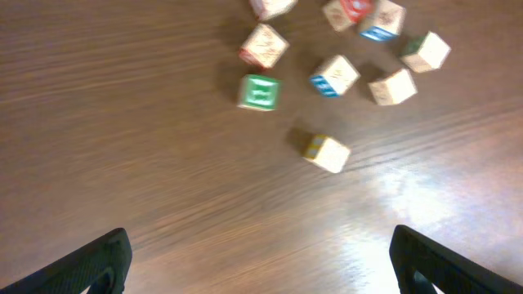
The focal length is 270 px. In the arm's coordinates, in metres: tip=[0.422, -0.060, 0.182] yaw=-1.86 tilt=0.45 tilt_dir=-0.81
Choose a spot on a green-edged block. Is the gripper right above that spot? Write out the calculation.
Green-edged block: pixel (260, 86)
Where the gripper would land: (219, 167)
Gap right in the picture ≈ 0.036 m
Gap up in the picture ≈ 0.081 m
Picture right, in the arm's axes = (cos(yaw), sin(yaw)) = (cos(-1.86), sin(-1.86)) = (-0.285, -0.958)
Picture up, in the arm's axes = (-sin(yaw), cos(yaw)) = (0.958, -0.285)
Move = gap right × picture right + gap up × picture up = 0.036 × (-0.285, -0.958) + 0.081 × (0.958, -0.285) = (0.067, -0.058) m
New position = tip + move = (0.422, -0.060) + (0.067, -0.058) = (0.489, -0.118) m
Distance to move = √(0.067² + (-0.058)²) = 0.089 m
Lined up (within 0.02 m)? 0.089 ≥ 0.02, so no
